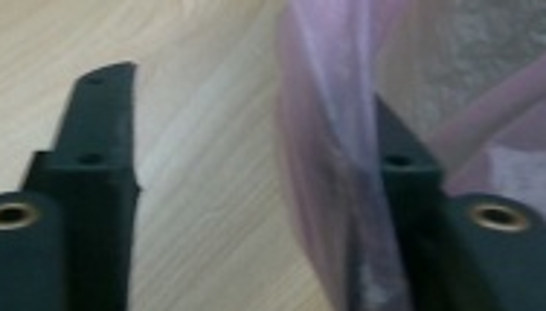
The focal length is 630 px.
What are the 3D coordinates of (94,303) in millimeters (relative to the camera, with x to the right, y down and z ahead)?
(-25, 21, 88)

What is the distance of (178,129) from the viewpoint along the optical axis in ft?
0.860

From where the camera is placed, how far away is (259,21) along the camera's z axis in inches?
12.05

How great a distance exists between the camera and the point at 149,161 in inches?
9.88

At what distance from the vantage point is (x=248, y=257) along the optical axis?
0.775ft

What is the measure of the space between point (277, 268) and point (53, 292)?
176 mm

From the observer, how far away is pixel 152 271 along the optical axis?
22.6 cm

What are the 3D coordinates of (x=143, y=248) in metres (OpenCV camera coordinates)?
(-0.048, 0.034, 0.230)

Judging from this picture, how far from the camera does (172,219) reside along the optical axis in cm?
23.9

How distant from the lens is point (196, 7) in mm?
306

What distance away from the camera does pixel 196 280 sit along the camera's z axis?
0.745ft

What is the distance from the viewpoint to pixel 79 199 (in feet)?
0.271

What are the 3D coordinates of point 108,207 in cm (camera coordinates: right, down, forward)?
(-2.2, 0.7, 8.3)
